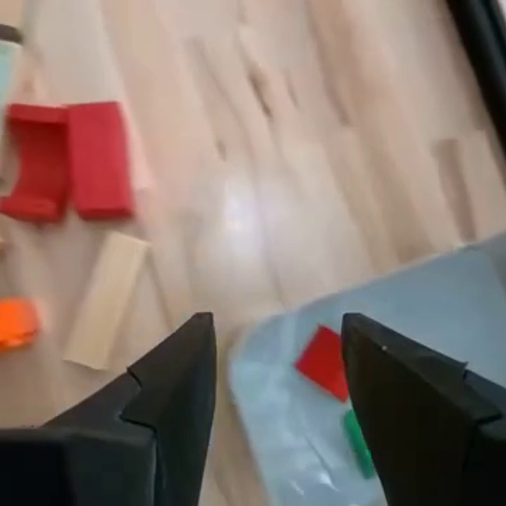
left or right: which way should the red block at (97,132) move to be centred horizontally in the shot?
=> right
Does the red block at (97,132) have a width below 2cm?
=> no
